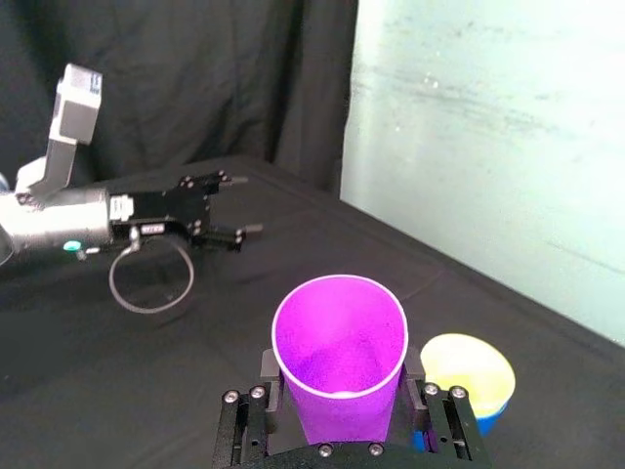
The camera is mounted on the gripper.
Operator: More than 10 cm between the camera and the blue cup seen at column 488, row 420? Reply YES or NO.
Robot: YES.
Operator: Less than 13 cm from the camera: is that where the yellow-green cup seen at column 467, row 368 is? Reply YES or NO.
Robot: NO.
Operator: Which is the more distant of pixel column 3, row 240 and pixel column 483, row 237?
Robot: Pixel column 483, row 237.
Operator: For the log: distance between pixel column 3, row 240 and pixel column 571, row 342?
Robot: About 57.7 cm.
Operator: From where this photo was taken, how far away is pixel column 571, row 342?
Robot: About 42.0 cm.
